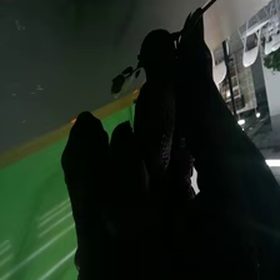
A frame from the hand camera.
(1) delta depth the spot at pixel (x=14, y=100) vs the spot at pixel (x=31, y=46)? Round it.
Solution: 4 cm
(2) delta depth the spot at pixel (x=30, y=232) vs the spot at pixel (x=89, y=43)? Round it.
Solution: 26 cm
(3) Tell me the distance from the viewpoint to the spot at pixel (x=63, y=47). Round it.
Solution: 12 cm
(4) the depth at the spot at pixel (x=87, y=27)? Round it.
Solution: 11 cm
